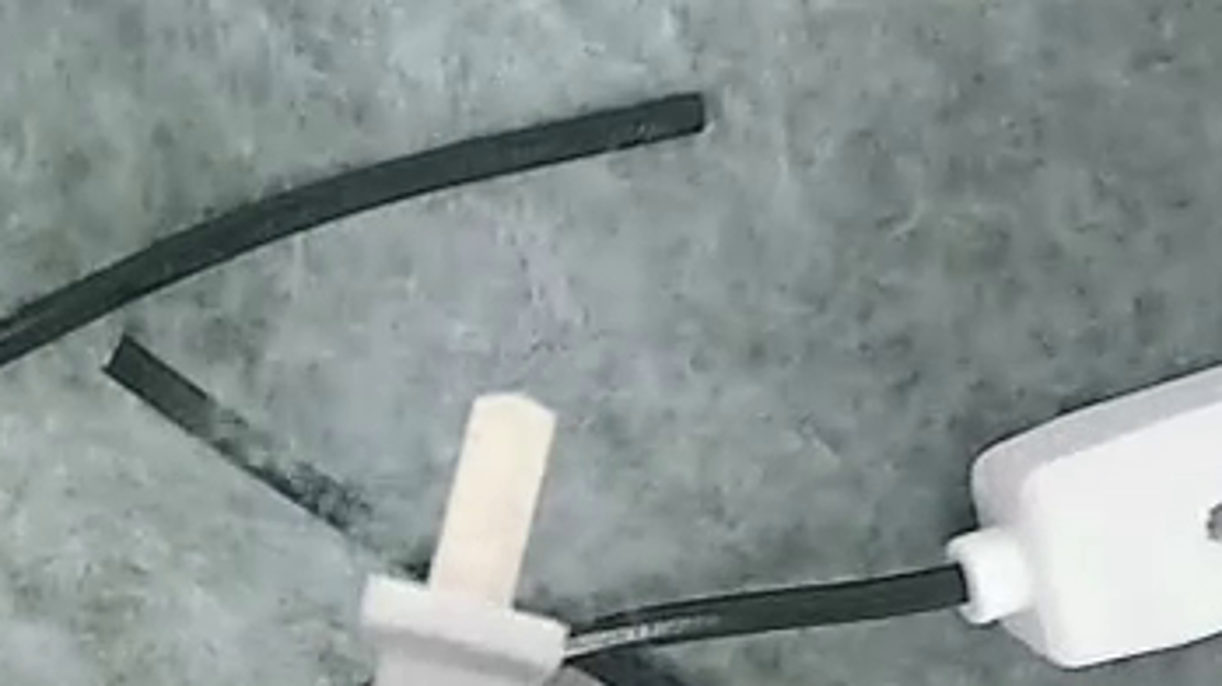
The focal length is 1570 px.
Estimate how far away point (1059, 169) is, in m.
0.211
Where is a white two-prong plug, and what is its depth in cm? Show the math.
Location: (1206, 502)
Endpoints: (1143, 393), (1215, 631)
Size in the image = sqrt((1215 - 1143)^2 + (631 - 393)^2) = 249 px
Real size ≈ 3.2 cm
Depth = focal length * real size / size in the image = 1570 * 3.2 / 249 = 20.2 cm
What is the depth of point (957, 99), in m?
0.208
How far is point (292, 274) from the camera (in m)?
0.205
